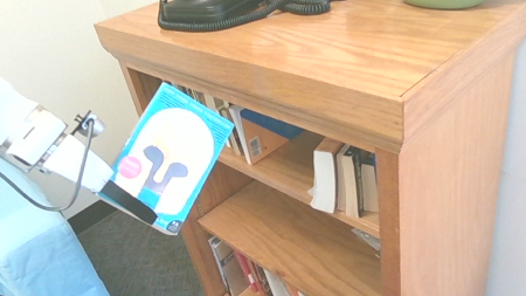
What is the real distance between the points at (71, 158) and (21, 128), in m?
0.09
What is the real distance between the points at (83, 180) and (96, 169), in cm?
2.1
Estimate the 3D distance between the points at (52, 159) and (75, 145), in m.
0.03
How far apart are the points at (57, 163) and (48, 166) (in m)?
0.01
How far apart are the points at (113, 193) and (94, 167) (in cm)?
8.9
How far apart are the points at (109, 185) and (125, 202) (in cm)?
3.6
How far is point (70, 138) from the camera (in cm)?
57.6
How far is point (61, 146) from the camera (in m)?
0.57
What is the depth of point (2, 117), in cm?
58.3
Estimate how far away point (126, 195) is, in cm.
66.9
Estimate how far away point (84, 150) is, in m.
0.58
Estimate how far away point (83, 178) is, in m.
0.57
